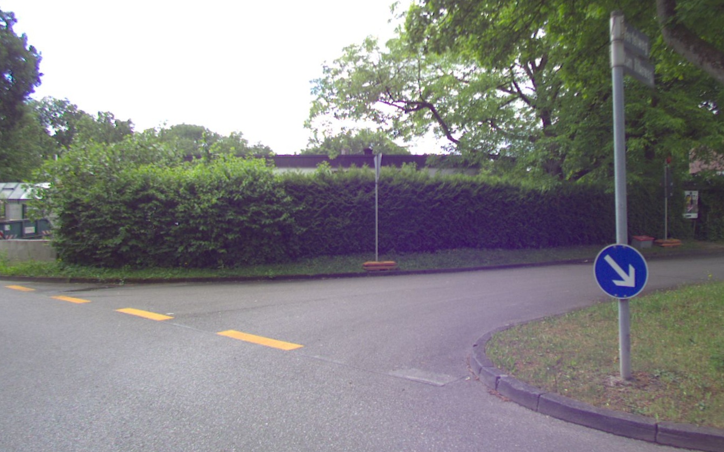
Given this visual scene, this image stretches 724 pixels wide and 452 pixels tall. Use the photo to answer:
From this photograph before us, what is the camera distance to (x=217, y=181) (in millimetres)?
13874

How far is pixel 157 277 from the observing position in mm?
13494

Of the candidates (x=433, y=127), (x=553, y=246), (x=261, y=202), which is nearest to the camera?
(x=261, y=202)

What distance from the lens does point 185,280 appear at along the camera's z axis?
520 inches

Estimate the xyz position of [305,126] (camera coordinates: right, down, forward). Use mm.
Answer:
(-2378, -4152, 22978)

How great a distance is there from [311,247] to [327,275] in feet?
4.71

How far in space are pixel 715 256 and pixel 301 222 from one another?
1274cm

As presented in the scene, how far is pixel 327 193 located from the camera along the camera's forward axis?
14.6 meters

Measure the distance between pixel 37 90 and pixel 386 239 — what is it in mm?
38472

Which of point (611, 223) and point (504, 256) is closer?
point (504, 256)

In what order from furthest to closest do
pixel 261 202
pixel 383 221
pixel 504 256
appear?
pixel 504 256, pixel 383 221, pixel 261 202

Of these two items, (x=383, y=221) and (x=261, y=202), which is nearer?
(x=261, y=202)

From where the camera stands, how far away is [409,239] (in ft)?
51.1

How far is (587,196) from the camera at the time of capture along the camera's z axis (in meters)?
17.8

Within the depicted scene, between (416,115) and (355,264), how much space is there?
1479 centimetres

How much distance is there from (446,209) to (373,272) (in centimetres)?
342

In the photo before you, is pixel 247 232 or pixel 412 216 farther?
pixel 412 216

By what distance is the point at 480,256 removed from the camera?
15832 mm

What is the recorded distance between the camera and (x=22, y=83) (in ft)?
119

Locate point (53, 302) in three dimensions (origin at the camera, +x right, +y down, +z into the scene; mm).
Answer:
(-5757, 1379, 10355)

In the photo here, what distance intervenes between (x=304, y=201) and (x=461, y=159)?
8.97 m

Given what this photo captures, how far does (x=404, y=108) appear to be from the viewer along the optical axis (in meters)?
24.2

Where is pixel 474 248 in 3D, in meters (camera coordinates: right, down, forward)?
(3.48, 0.66, 16.51)
